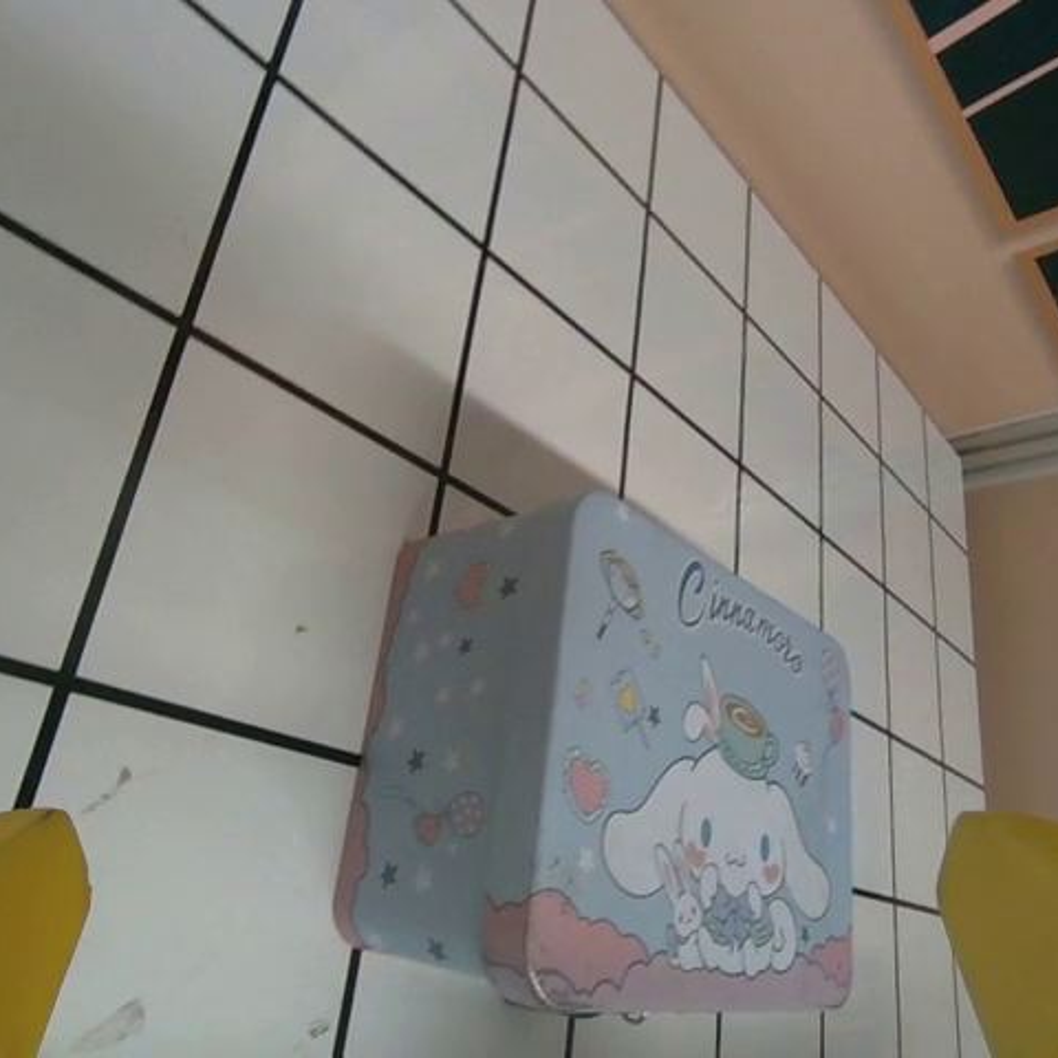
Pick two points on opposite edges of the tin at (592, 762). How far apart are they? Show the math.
Real size ≈ 12.7 cm
Endpoints: (592, 492), (592, 1012)
Size in the image = 1012 − 492 = 520 px
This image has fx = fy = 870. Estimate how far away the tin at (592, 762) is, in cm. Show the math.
Distance = focal length × real size / size in the image = 870 × 12.7 / 520 = 21.2 cm
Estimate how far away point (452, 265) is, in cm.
32.5
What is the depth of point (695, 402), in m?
0.444
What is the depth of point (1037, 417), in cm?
78.5
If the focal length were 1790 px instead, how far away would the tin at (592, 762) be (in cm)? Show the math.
Distance = focal length × real size / size in the image = 1790 × 12.7 / 520 = 43.7 cm
